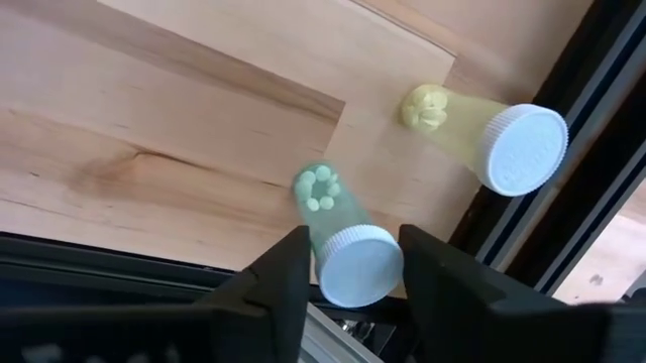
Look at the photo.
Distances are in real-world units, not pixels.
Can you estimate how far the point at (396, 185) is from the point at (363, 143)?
0.029 m

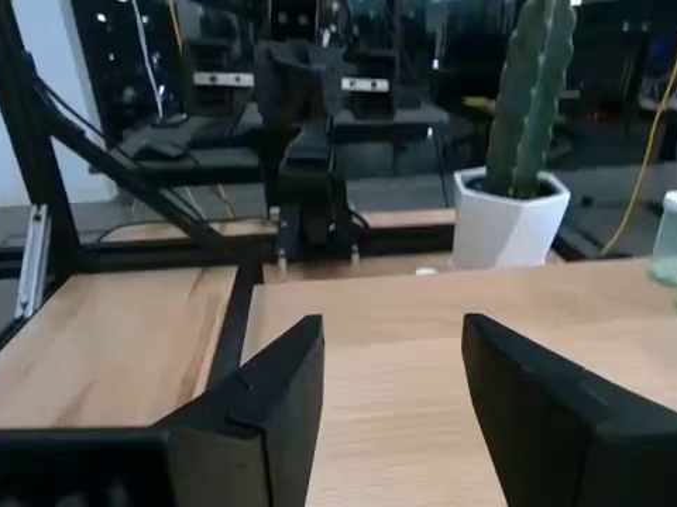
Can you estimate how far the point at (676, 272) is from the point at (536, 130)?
0.243 m

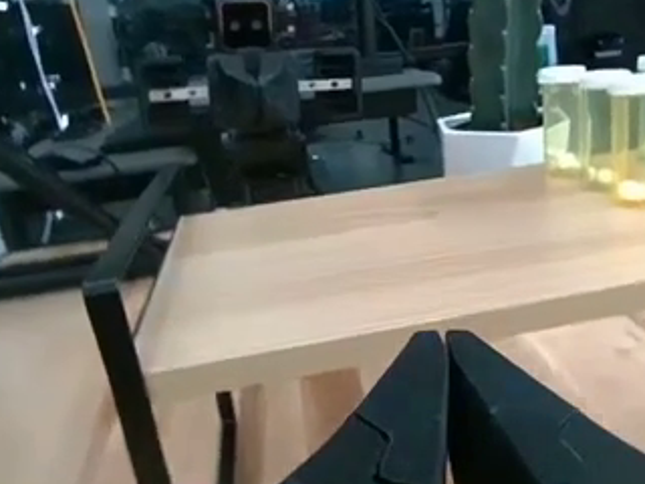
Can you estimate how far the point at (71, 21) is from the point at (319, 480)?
3.984 m

